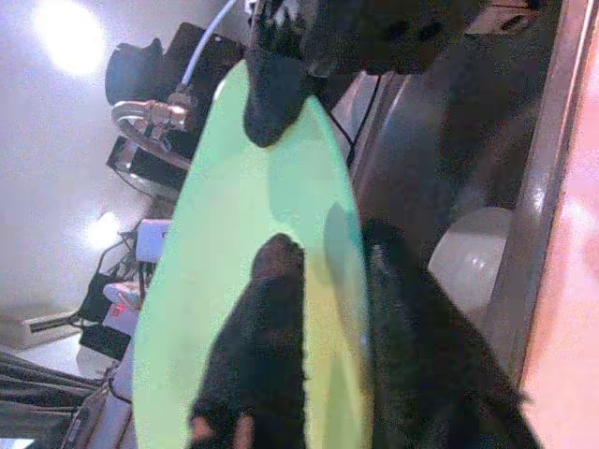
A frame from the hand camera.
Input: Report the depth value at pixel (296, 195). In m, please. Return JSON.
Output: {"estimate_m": 0.145}
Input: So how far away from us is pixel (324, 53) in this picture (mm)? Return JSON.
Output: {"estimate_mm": 92}
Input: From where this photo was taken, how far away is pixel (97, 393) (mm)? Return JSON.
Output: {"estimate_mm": 543}
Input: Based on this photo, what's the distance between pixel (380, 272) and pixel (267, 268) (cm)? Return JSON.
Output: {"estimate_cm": 2.4}
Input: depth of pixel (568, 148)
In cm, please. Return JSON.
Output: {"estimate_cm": 17.0}
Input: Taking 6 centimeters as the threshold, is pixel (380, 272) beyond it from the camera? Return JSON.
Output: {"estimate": true}
